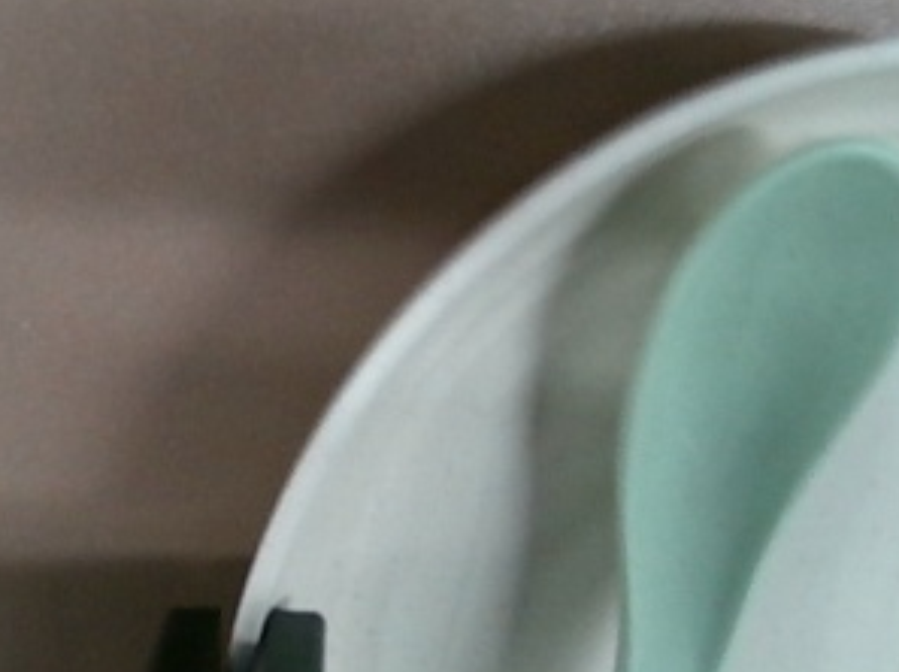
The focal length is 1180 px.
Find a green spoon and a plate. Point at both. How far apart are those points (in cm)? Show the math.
Green spoon: pixel (785, 307), depth ≈ 15.1 cm
Plate: pixel (443, 519), depth ≈ 16.3 cm
Difference across the image ≈ 5.2 cm
Depth difference = 16.3 − 15.1 = 1.2 cm
Distance = √(difference across the image² + depth difference²) = √(5.2² + 1.2²) = 5.3 cm
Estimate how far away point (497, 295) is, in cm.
15.6
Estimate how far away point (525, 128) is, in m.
0.164
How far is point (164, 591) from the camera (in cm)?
17.1
